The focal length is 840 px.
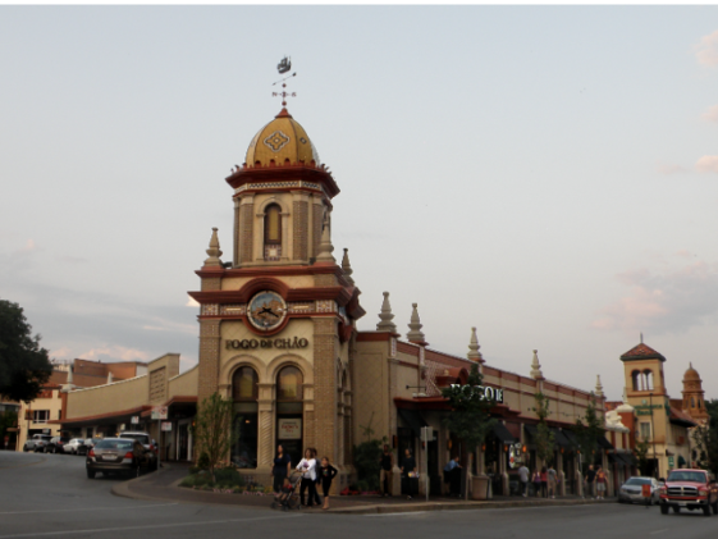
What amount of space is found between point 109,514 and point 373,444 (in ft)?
47.6

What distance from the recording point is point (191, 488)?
26871mm

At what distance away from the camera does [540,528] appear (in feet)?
67.5

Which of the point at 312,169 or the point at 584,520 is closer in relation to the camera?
the point at 584,520

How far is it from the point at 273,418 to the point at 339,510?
23.9 ft

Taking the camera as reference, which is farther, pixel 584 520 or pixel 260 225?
pixel 260 225

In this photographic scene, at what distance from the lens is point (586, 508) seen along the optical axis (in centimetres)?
3382

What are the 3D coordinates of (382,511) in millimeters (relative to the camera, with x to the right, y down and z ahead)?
(643, 6760, 23516)

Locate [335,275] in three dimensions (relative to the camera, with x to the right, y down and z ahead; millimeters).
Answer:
(-828, 230, 30202)

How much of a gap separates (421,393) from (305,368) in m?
7.56

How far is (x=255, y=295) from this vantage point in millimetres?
30372

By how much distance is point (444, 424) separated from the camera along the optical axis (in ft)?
109

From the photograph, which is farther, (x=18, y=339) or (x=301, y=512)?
(x=18, y=339)

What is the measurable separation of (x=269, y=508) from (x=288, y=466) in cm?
130

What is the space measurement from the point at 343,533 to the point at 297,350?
1321cm

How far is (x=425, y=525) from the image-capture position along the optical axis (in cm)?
1969

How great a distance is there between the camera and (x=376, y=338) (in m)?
33.3

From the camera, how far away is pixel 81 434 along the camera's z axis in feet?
225

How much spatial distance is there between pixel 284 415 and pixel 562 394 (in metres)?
31.7

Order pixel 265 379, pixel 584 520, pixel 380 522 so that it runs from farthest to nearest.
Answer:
pixel 265 379, pixel 584 520, pixel 380 522

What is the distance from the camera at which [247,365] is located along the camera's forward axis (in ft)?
98.4

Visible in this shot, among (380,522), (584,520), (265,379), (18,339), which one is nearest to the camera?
(380,522)

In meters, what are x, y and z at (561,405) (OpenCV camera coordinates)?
(13.42, 9.00, 55.85)
